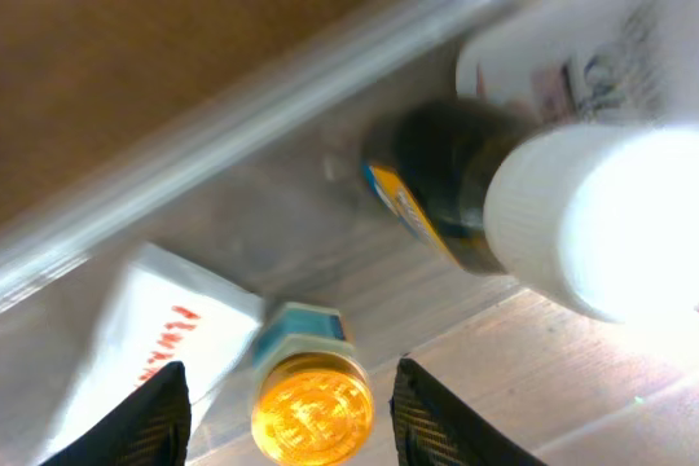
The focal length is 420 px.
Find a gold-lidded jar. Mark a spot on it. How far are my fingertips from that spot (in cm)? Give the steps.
Where the fingertips would meet: at (290, 383), depth ~ 9.5 cm
Gold-lidded jar: at (312, 416), depth ~ 13.2 cm
Forward = object depth - fingertip depth = 13.2 - 9.5 = 3.7 cm
Right of the fingertips ~ 0.6 cm
Down from the fingertips ~ 2.4 cm
Distance = sqrt(forward**2 + right**2 + down**2) = sqrt(3.7**2 + 0.6**2 + 2.4**2) = 4.5 cm
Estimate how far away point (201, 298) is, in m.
0.148
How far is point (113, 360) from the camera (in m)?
0.151
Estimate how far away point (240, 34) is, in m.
0.159
